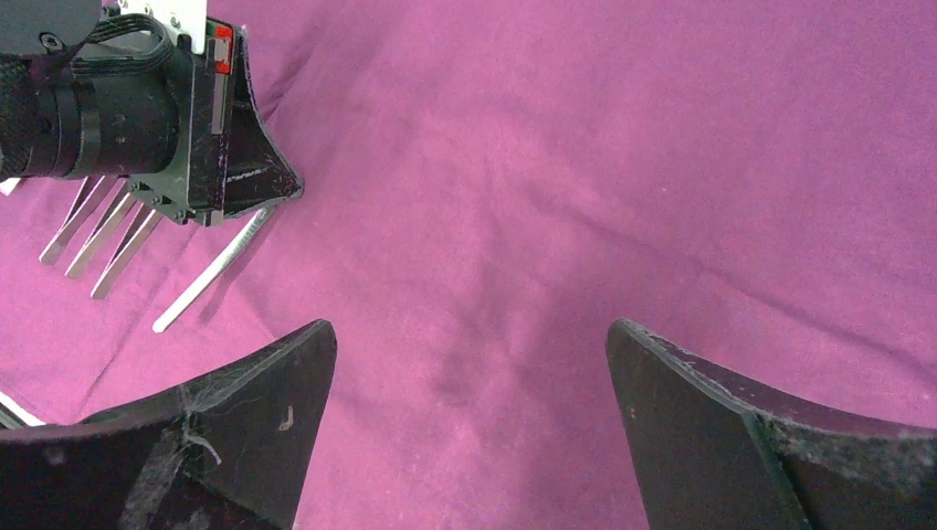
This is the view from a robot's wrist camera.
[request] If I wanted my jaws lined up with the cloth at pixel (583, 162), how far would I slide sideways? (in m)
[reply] 0.071 right
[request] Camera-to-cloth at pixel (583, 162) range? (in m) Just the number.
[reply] 0.306
